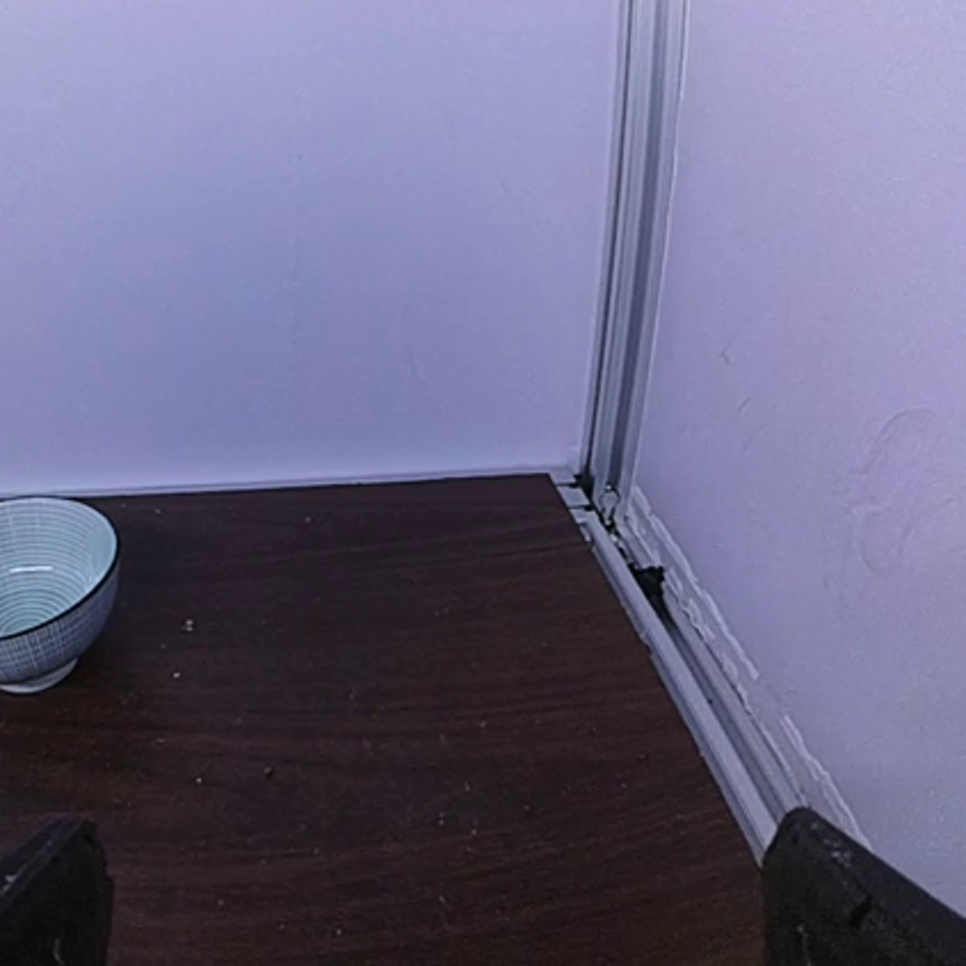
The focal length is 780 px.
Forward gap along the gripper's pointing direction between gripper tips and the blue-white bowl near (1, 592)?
About 21.8cm.
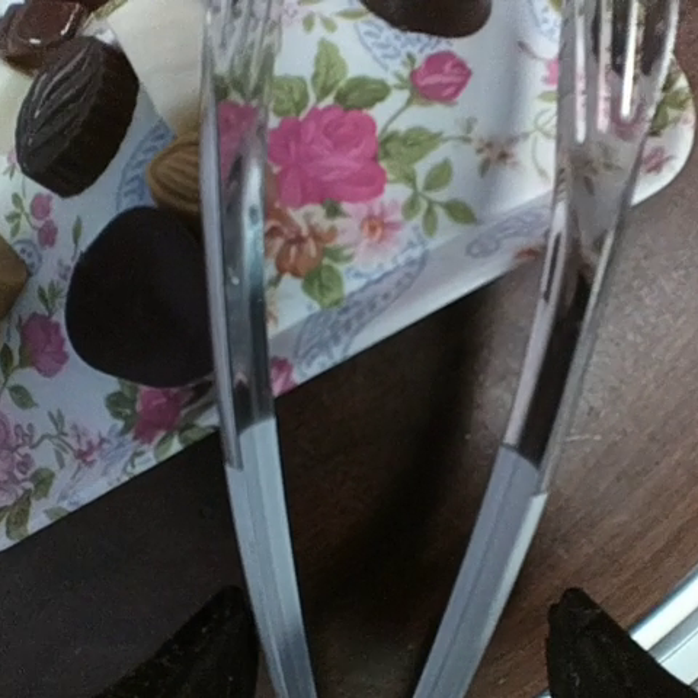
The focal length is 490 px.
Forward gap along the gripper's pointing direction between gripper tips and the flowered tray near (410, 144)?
About 4.1cm.
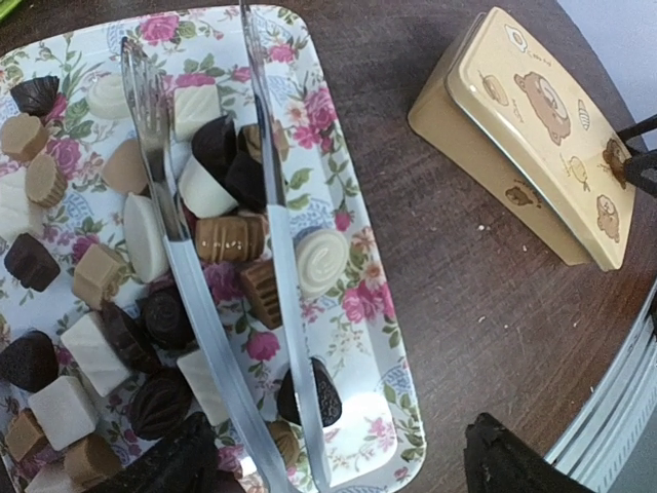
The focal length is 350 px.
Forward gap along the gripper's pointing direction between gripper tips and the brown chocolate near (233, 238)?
About 7.2cm.
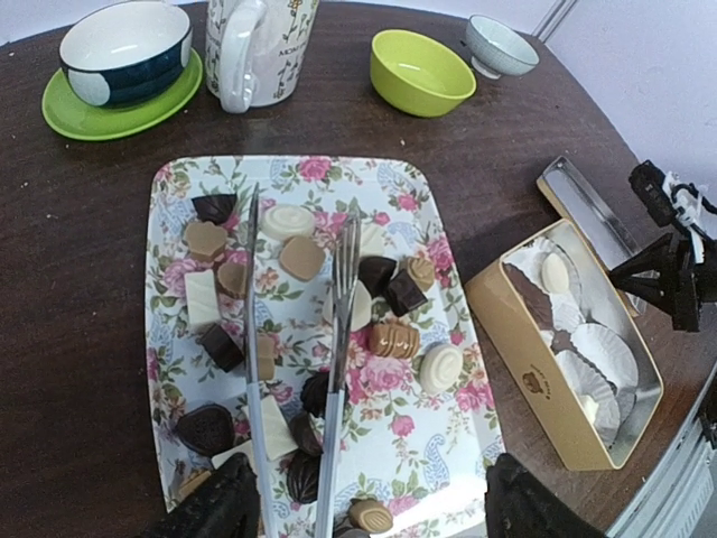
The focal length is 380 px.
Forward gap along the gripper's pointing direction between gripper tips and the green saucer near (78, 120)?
About 19.4cm.
